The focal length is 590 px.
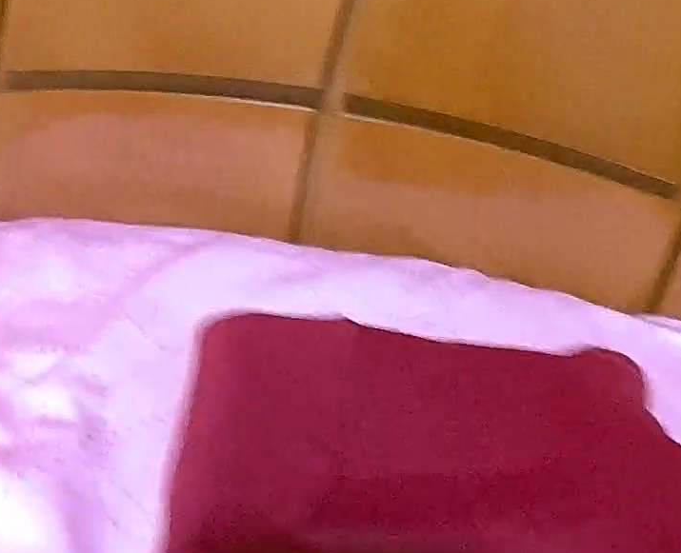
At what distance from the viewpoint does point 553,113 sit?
532 millimetres

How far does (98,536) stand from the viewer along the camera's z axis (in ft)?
0.676

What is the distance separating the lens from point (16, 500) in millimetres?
212

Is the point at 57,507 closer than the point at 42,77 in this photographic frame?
Yes

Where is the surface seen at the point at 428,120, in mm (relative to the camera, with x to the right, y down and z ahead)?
(76, -151, 546)

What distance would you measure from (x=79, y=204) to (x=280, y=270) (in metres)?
0.277

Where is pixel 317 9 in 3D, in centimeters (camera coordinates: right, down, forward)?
(-3.4, -25.1, 51.3)

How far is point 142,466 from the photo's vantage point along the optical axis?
9.77 inches

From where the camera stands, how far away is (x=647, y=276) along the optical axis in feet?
1.913

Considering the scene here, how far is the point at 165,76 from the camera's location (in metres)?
0.541

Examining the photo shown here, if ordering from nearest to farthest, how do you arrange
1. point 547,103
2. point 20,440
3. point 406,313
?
point 20,440 < point 406,313 < point 547,103

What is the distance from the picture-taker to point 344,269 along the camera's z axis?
1.593 ft

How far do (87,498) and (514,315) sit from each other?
0.348 metres

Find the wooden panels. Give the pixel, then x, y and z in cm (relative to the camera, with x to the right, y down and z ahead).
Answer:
(395, 27), at (3.8, -23.5, 51.5)

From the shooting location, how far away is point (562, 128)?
21.15 inches

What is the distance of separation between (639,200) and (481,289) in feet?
0.710

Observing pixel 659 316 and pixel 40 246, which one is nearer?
pixel 40 246

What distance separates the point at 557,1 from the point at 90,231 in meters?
0.465
